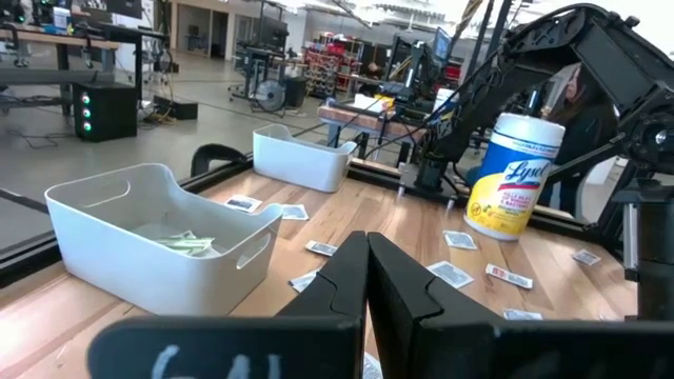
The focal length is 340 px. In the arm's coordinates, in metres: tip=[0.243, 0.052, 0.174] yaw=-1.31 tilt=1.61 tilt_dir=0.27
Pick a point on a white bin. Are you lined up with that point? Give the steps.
White bin: at (130, 199)
Where the gripper would land, going straight down: below the picture
Error right in the picture ≈ -0.239 m
Error up in the picture ≈ 0.278 m
Picture right, in the arm's axes = (cos(yaw), sin(yaw)) = (cos(-1.31), sin(-1.31)) = (0.258, -0.966)
Picture up, in the arm's axes = (-sin(yaw), cos(yaw)) = (0.966, 0.258)
Move = error right × picture right + error up × picture up = -0.239 × (0.258, -0.966) + 0.278 × (0.966, 0.258) = (0.207, 0.303) m
Goal = tip + move = (0.243, 0.052) + (0.207, 0.303) = (0.450, 0.355) m
Length of the move = √(0.207² + 0.303²) = 0.367 m
Lined up (within 0.02 m)? 0.367 ≥ 0.02, so no
